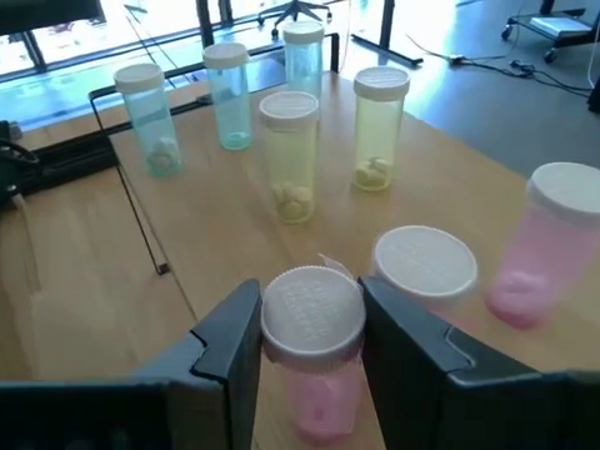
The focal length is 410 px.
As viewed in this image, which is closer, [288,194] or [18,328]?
[288,194]

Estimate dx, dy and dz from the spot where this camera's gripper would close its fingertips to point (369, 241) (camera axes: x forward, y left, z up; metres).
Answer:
(0.100, -0.032, 0.010)

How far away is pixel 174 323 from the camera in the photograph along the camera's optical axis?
341mm

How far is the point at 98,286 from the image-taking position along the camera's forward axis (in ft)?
1.213

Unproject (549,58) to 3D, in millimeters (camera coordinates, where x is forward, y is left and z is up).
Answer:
(2792, -1654, 1113)

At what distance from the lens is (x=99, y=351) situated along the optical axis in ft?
1.047

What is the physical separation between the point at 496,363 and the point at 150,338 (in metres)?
0.316

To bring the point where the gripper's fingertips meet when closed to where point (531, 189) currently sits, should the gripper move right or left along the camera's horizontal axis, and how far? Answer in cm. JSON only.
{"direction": "right", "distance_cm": 7.2}

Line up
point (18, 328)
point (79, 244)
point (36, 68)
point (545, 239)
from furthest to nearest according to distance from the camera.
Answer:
point (36, 68) > point (79, 244) > point (18, 328) > point (545, 239)

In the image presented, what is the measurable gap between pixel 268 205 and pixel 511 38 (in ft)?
11.851

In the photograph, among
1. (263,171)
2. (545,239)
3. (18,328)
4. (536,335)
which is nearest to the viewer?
(545,239)

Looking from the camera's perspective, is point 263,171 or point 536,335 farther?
point 263,171

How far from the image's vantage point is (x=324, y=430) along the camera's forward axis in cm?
13.2

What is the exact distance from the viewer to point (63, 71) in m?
3.092

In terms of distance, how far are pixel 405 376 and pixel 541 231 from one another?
92 millimetres

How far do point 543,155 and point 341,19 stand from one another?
2239 millimetres

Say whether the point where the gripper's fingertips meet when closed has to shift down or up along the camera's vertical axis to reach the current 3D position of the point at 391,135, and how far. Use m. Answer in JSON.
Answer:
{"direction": "up", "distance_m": 0.065}

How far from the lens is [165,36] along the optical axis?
10.915 ft

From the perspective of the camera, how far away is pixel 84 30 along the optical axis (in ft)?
10.386

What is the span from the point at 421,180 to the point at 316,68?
0.105m

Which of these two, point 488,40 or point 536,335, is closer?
point 536,335

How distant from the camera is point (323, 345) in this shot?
0.298 ft

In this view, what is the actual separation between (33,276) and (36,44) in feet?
11.902

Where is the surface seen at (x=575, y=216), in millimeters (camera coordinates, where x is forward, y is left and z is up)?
(127, -83, 2)

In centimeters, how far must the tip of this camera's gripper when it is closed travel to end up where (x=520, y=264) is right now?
9.0

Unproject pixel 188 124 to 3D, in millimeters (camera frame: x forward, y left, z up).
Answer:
(296, 84, 75)

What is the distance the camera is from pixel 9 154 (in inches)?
18.64
